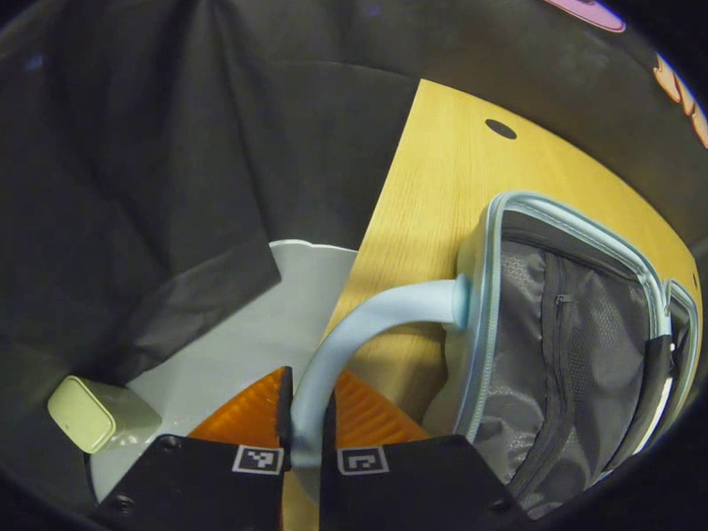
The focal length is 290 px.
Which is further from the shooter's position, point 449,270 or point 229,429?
point 449,270

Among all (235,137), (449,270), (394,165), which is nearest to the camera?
(449,270)

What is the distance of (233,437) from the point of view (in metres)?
0.07

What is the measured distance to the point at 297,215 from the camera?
75.2 cm

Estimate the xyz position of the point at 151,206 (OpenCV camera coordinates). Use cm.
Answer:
(-34.6, -11.5, 39.2)

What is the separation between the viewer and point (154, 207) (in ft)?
1.31

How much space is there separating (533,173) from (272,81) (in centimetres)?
46.5

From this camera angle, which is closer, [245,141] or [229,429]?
[229,429]

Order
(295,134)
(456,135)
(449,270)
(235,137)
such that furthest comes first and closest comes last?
(295,134), (235,137), (456,135), (449,270)

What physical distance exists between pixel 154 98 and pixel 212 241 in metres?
0.37

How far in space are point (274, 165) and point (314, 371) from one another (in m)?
0.59

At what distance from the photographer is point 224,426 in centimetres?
7.6

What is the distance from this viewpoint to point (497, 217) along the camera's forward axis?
0.464ft

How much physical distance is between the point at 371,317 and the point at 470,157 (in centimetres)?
27.3

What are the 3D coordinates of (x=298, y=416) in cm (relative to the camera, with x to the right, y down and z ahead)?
(-1.9, 6.6, 9.4)

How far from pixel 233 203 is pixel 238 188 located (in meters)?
0.04

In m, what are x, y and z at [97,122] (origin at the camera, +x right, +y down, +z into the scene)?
(-0.328, -0.216, 0.213)

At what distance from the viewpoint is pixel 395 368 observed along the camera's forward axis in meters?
0.15

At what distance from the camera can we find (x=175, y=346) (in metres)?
0.59

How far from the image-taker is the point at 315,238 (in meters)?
0.84

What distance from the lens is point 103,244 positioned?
33.0cm

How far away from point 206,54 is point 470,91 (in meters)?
0.46

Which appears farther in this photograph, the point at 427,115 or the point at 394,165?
the point at 427,115
